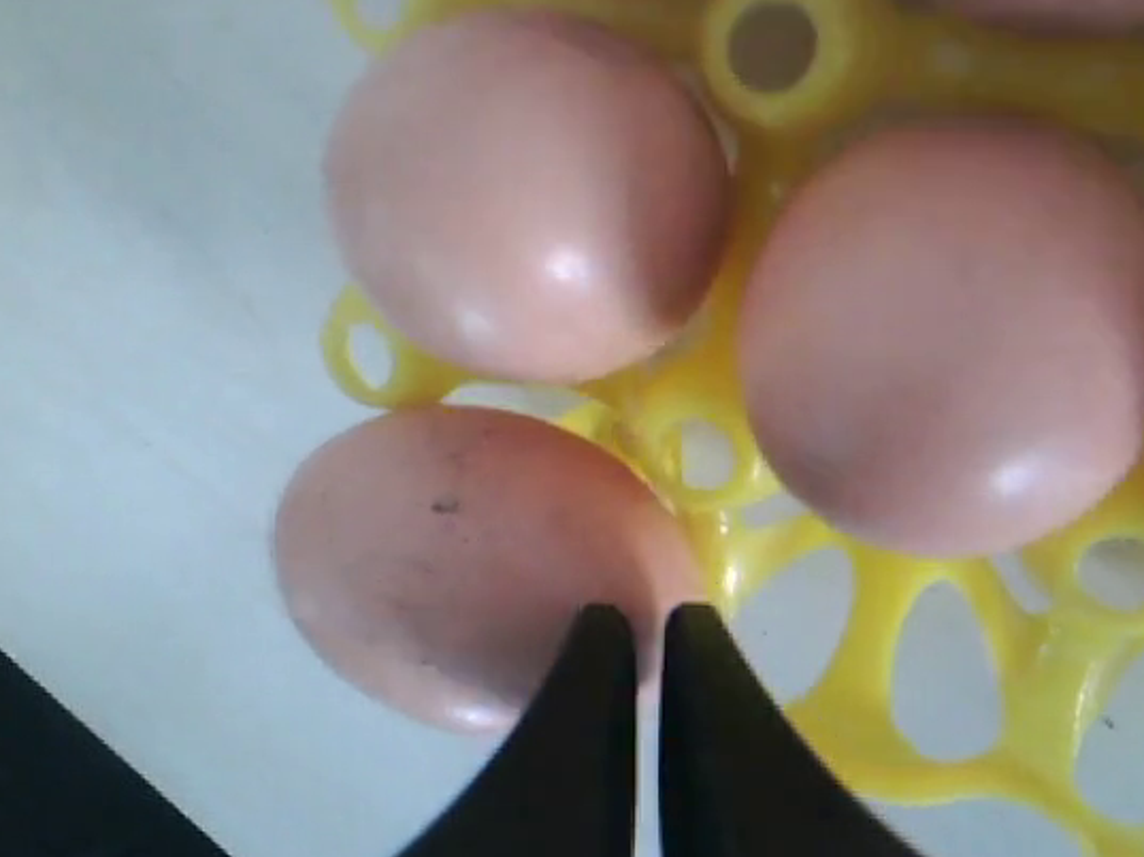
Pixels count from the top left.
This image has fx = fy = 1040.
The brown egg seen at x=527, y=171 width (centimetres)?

Just about 4.3cm.

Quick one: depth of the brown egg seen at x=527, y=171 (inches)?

Approximately 4.0in.

